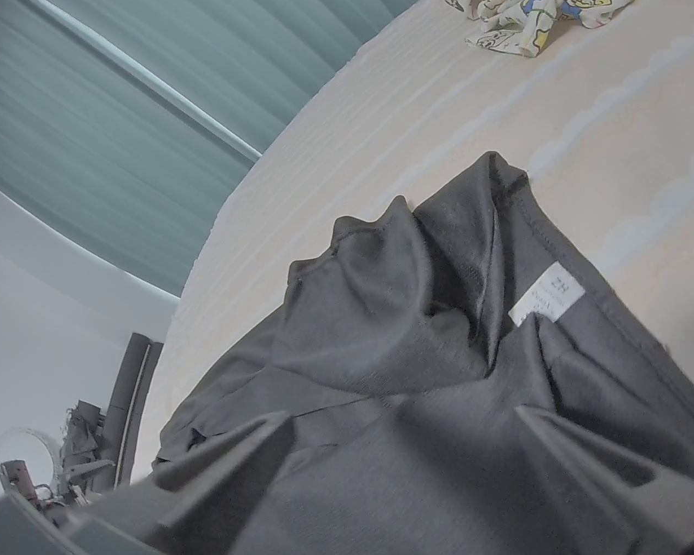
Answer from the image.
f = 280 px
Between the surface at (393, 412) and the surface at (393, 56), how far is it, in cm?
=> approx. 66.7 cm
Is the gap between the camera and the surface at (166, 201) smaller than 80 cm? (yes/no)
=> no
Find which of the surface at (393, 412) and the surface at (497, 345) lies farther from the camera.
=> the surface at (393, 412)
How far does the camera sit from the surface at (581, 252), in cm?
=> approx. 9.9 cm
